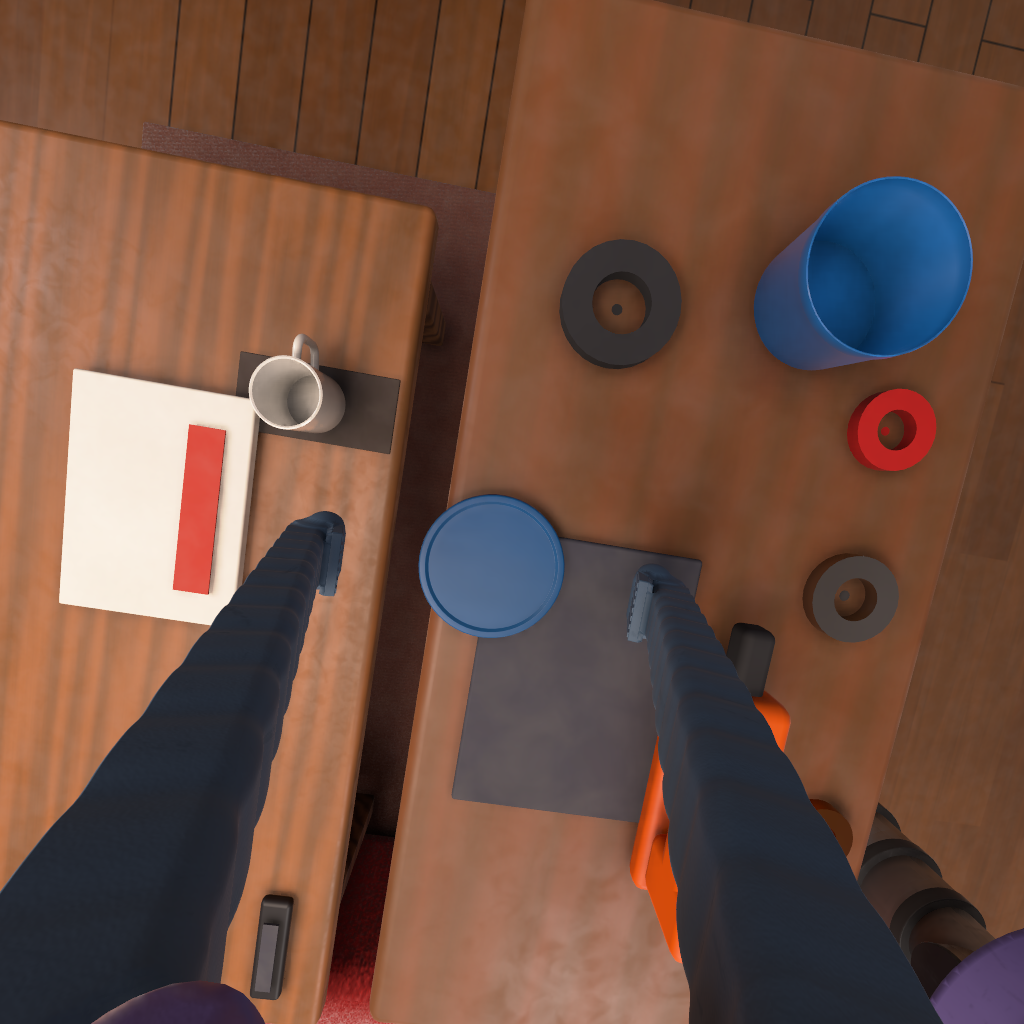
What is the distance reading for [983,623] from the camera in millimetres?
1196

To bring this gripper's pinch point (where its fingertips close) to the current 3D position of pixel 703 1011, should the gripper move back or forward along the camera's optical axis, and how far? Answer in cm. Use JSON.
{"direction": "back", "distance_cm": 23.5}

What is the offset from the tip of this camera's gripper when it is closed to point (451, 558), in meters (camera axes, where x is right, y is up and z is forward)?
(-0.029, 0.006, 0.027)

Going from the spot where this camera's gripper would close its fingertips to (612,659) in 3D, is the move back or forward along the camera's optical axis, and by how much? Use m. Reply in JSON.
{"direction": "forward", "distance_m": 0.041}

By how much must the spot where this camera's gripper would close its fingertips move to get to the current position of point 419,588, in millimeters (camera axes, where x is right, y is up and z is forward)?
(-219, -153, 820)

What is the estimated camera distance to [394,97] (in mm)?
1009

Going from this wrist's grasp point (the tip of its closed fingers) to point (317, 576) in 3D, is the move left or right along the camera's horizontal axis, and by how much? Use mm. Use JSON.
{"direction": "left", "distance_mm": 84}

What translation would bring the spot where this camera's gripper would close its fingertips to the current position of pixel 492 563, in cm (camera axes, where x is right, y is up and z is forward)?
(0.1, 0.2, 2.8)

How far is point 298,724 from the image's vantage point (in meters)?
0.70

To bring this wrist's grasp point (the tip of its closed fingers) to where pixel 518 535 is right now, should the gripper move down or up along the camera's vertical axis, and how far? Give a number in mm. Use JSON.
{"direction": "up", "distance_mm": 23}

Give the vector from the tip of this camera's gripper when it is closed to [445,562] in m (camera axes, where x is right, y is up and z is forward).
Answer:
(-0.034, 0.003, 0.027)

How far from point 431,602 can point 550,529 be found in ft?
0.34

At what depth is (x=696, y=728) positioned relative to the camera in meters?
0.11

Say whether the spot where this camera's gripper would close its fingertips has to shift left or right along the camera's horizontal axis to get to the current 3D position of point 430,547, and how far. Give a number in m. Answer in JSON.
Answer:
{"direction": "left", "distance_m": 0.045}

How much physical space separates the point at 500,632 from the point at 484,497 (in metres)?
0.10

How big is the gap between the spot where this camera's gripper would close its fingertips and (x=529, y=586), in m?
0.04

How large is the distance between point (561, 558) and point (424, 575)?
0.10 m

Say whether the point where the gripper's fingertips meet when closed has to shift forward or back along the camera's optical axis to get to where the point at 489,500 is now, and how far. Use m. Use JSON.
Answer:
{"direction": "forward", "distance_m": 0.022}

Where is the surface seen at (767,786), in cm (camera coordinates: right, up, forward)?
(5.2, -5.6, 9.0)

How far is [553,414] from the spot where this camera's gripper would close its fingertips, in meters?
0.12
